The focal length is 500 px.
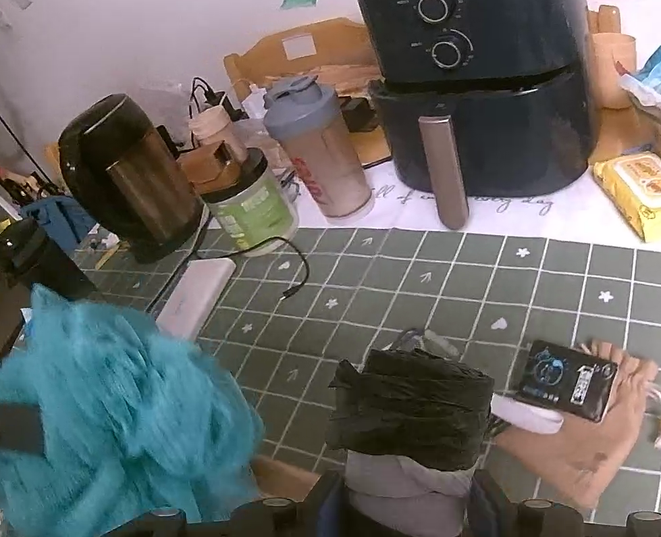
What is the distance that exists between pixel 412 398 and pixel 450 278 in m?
0.421

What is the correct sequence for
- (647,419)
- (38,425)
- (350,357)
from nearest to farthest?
1. (38,425)
2. (647,419)
3. (350,357)

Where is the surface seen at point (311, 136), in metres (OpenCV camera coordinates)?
(-0.025, -0.153, 0.576)

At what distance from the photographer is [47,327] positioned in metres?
0.190

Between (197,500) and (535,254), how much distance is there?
43.8 centimetres

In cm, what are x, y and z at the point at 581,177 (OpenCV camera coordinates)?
(30.2, -12.3, 56.5)

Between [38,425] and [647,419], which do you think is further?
[647,419]

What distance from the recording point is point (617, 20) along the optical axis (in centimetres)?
62.9

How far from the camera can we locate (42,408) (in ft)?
0.566

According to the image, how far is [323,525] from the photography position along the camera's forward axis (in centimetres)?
9.5

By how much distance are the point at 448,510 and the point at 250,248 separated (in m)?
0.604

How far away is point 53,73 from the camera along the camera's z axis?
1456 millimetres

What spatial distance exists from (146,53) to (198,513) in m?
1.330

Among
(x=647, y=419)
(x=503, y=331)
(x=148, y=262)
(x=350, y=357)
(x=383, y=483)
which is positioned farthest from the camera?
(x=148, y=262)

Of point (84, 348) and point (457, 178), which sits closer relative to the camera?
point (84, 348)

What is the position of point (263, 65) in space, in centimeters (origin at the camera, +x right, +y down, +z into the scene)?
(-15.7, -45.2, 105.5)

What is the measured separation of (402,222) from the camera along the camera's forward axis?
629 mm

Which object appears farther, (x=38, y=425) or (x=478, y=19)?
(x=478, y=19)

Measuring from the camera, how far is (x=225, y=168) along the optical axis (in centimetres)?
60.8

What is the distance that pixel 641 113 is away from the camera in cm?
48.5

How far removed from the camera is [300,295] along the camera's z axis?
0.604m

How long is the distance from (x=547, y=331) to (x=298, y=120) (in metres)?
0.349
